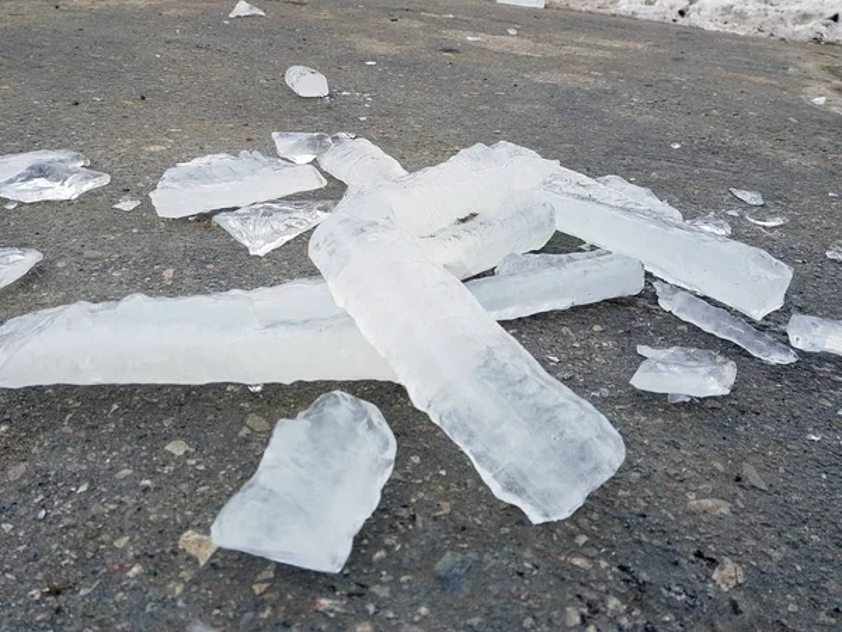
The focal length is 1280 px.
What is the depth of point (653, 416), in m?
0.923
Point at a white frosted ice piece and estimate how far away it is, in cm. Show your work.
Location: (465, 367)
Opposite edges: (327, 218), (585, 496)
Size in the image = sqrt((585 - 327)^2 + (496 - 218)^2) = 379 px
True size ≈ 25.0 cm
Distance = focal length * true size / size in the image = 1280 * 25.0 / 379 = 84.4 cm
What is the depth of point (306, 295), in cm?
97.3
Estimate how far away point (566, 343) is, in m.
1.011
